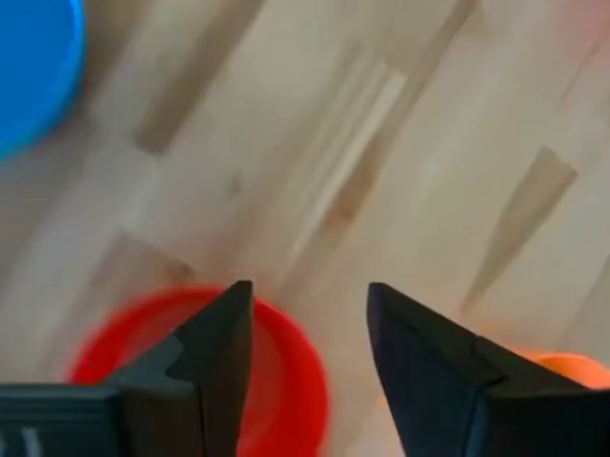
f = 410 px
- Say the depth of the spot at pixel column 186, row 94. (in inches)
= 8.4
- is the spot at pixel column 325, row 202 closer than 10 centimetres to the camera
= No.
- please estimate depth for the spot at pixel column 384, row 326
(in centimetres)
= 9.3
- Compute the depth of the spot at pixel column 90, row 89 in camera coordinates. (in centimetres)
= 20.2
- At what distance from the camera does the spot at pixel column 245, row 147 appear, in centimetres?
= 22.3
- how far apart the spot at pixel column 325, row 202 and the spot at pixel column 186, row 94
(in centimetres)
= 9.5
